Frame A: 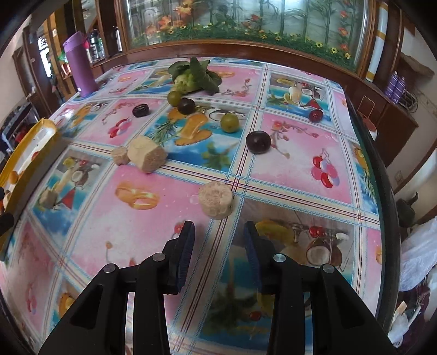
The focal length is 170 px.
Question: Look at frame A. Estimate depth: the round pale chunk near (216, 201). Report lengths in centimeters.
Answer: Around 13.2 cm.

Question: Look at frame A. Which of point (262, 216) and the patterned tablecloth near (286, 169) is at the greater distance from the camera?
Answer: The patterned tablecloth near (286, 169).

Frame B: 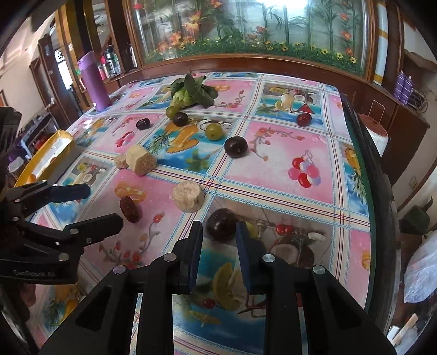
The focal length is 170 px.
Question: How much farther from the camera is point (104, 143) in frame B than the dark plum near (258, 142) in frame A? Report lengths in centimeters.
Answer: 10.3 cm.

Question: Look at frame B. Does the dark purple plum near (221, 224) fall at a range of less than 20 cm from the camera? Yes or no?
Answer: Yes.

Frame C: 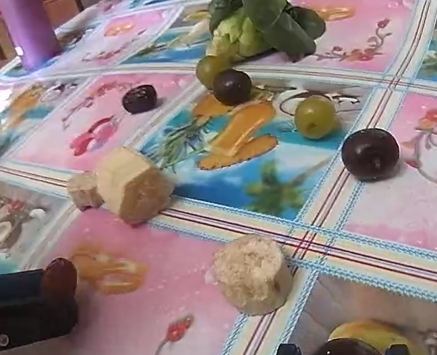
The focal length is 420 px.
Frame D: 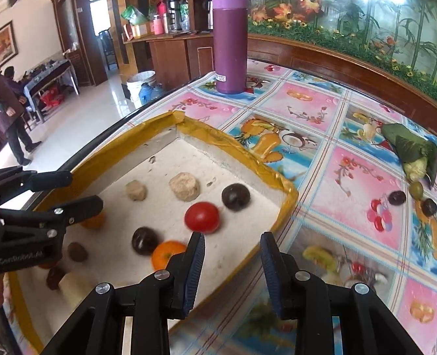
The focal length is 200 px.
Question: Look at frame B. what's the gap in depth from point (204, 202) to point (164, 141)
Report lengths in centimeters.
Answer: Around 7.6 cm.

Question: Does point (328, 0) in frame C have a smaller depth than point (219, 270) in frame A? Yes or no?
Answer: No.

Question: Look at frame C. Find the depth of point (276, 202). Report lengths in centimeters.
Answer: Around 19.8 cm.

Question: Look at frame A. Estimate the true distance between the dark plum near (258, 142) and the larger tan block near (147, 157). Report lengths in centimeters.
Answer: Around 11.3 cm.

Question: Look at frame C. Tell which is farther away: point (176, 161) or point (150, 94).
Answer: Point (150, 94).

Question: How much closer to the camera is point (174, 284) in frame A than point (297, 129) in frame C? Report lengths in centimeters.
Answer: 16.5 cm.

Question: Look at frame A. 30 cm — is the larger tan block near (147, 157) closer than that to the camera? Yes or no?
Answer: Yes.

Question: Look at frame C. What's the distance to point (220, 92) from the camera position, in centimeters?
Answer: Around 28.0 cm.

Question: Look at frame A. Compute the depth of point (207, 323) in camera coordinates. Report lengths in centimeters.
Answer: Around 9.1 cm.

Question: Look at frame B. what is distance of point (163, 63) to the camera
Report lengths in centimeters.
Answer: Around 106.1 cm.

